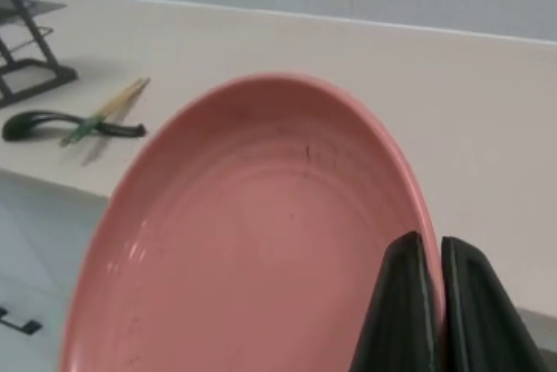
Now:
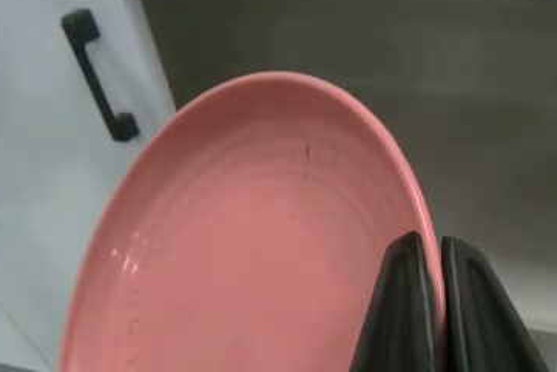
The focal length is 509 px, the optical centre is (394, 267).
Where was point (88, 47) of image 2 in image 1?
hidden
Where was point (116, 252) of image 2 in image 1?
moved
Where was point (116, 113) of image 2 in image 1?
hidden
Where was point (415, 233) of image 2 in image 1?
on the gripper
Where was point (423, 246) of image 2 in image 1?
on the gripper
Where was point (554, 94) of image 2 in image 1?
out of view
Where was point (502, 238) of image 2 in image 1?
out of view
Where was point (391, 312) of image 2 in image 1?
on the gripper
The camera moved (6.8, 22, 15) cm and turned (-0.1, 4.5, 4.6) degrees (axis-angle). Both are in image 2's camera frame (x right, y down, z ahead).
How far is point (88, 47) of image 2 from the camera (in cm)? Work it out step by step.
In image 1: hidden, so can't triangulate
Depth by eye ≈ 37.7 cm
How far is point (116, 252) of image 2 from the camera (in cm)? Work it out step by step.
In image 1: it moved, so can't triangulate
Depth by eye ≈ 19.3 cm
